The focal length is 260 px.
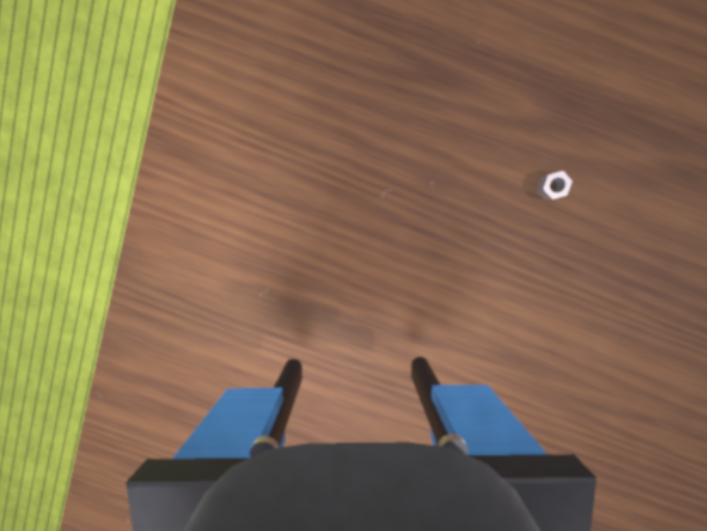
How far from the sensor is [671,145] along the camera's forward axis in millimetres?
106

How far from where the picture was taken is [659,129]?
106mm

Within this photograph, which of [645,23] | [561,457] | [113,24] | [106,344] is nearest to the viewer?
[561,457]

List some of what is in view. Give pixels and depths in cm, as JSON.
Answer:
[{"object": "nut", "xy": [560, 186], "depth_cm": 10.9}]

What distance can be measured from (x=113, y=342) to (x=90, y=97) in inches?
51.64

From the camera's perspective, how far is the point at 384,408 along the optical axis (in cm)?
13.0

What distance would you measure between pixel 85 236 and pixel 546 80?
1.443 meters

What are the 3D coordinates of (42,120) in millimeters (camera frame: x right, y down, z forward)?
(-1135, -532, 949)

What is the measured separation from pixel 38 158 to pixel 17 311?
63.5 cm

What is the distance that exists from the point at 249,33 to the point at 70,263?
4.673ft

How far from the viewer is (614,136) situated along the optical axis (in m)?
0.107

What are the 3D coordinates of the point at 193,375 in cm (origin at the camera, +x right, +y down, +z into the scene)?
(-8.0, 5.5, 13.2)

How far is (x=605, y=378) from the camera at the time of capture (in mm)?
123

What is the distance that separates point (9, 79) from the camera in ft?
3.053

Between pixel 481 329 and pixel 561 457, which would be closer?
pixel 561 457

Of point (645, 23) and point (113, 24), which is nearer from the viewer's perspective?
point (645, 23)

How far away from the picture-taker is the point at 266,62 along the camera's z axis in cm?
10.7

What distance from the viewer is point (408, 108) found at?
0.354 ft
